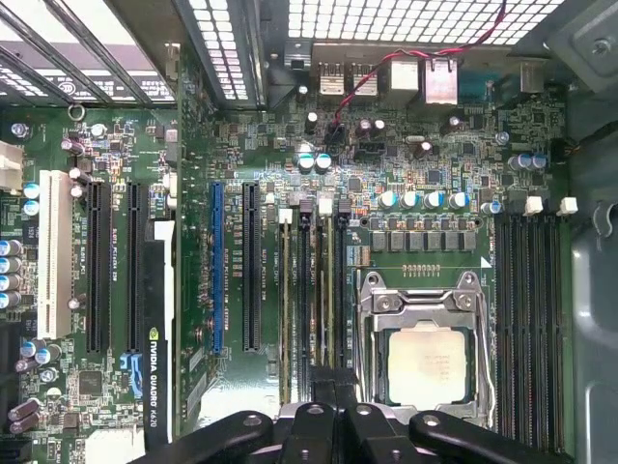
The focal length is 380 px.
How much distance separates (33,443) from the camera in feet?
0.661

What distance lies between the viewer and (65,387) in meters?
0.203

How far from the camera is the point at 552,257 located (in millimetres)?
218

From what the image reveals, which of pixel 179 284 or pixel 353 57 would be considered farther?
pixel 353 57

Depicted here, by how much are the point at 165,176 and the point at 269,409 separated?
0.136 meters

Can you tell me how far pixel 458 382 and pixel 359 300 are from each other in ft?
0.232

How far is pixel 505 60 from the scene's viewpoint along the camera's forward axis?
197 millimetres

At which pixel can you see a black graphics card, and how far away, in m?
(159, 338), 0.140 m

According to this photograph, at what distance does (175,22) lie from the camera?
131mm

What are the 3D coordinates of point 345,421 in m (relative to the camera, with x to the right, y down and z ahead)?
(0.011, 0.056, 0.116)

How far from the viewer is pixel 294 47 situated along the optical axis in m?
0.185

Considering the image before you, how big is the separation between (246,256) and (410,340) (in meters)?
0.101

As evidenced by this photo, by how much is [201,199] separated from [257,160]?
5.5 centimetres

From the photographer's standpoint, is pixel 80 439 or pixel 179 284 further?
pixel 80 439

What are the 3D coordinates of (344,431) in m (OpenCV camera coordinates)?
(0.011, 0.059, 0.115)

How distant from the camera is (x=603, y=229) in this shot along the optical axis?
20.3 centimetres

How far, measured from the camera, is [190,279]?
15.3 cm

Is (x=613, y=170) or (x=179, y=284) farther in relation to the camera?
(x=613, y=170)
